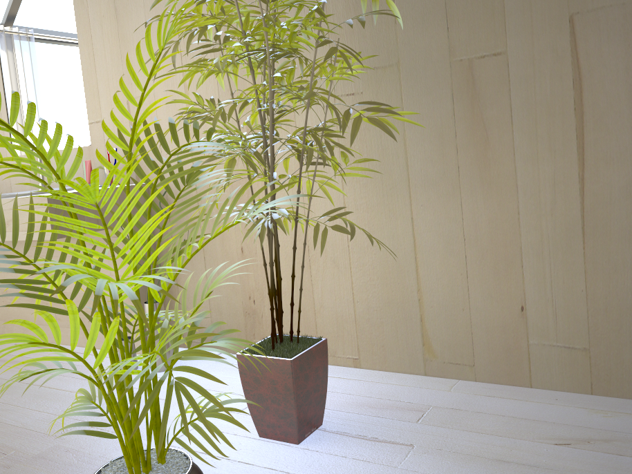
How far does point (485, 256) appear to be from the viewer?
2052mm

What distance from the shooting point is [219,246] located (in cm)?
264

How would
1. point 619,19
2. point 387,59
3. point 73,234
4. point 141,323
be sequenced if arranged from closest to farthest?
point 73,234 < point 141,323 < point 619,19 < point 387,59

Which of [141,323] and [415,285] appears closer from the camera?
[141,323]

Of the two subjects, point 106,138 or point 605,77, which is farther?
point 106,138

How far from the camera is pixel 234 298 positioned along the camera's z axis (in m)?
2.65

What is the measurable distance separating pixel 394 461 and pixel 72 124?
89.8 inches

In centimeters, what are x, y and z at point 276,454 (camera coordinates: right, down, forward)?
(-11, 61, 176)

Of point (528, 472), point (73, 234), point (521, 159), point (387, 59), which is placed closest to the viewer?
point (73, 234)

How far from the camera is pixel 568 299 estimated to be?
1941 millimetres

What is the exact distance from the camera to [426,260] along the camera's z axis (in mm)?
2163

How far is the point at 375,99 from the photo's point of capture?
2.16m

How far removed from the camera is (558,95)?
6.08 feet

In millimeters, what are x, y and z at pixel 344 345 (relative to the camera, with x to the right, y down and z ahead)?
(111, 417, 2395)

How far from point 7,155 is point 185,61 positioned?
140 cm

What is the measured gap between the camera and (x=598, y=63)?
5.85ft

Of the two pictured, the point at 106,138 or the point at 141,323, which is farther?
the point at 106,138

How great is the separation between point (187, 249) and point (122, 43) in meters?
1.91

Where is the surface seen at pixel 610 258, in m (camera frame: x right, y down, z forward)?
(0.88, 0.06, 1.86)

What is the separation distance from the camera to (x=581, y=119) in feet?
6.01

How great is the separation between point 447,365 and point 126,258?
1.38 m

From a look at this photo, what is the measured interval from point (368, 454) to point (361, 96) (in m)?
1.20

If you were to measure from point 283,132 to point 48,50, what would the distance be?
148cm
